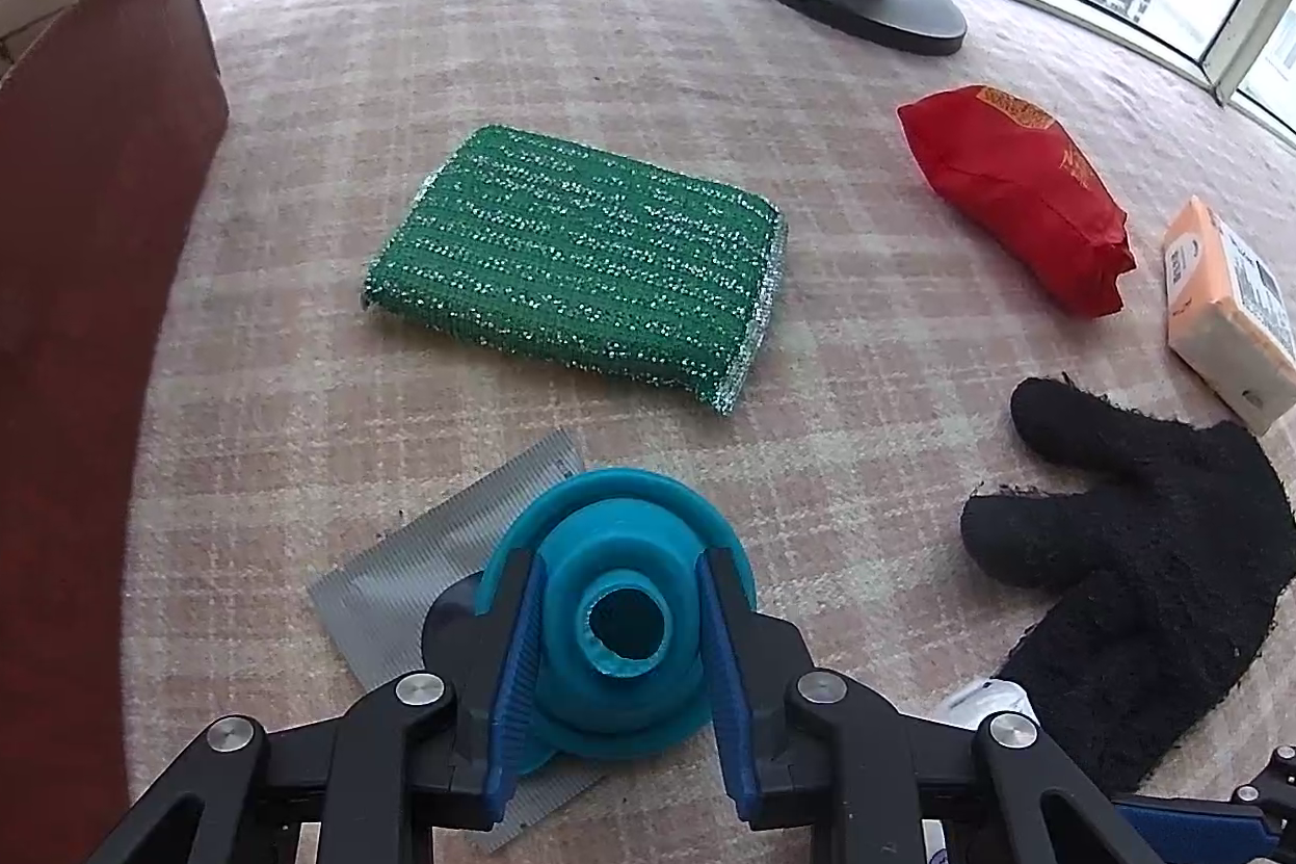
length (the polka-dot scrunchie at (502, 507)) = No polka-dot scrunchie visible.
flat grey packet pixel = (417, 575)
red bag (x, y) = (1015, 187)
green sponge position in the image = (580, 261)
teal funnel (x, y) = (625, 603)
